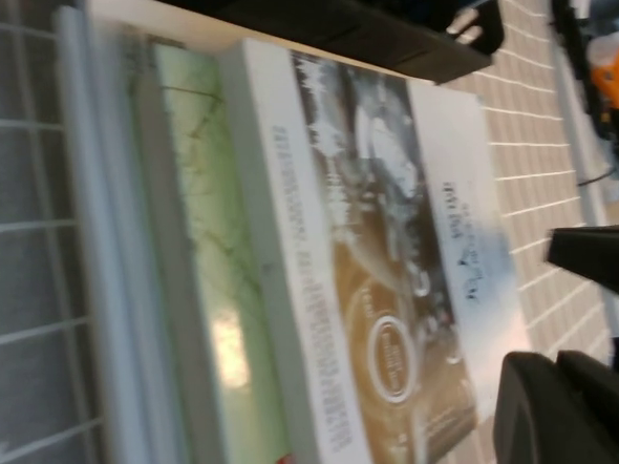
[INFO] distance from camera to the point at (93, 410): 25.1 cm
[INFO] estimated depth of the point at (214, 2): 29.8 cm
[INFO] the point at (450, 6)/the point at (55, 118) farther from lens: the point at (450, 6)
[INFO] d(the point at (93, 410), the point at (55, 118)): 12.3 cm
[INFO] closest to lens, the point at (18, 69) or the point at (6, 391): the point at (6, 391)
